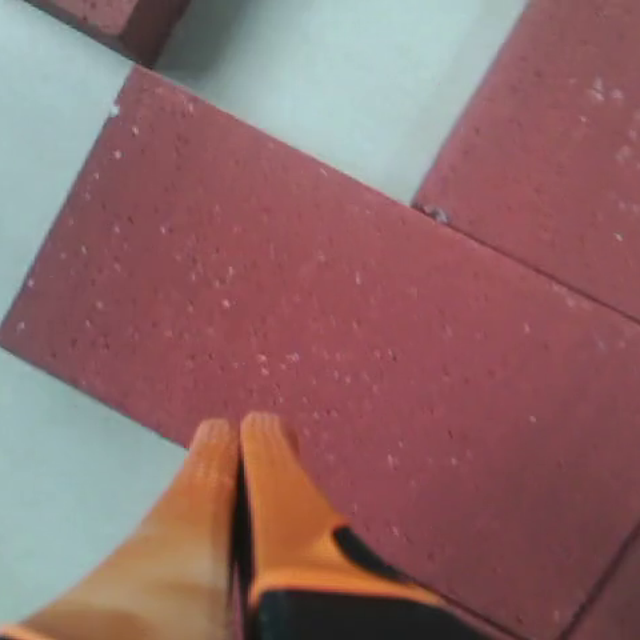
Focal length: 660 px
20 cm forward along the gripper axis — would that still leave it short of the speckled brick at <355, 347>? Yes or no?

no

If I wanted my jaws lined up with the speckled brick at <355, 347>, how far would I slide sideways? Report lengths in cm. Number only. Use signs: + is right.

4.1

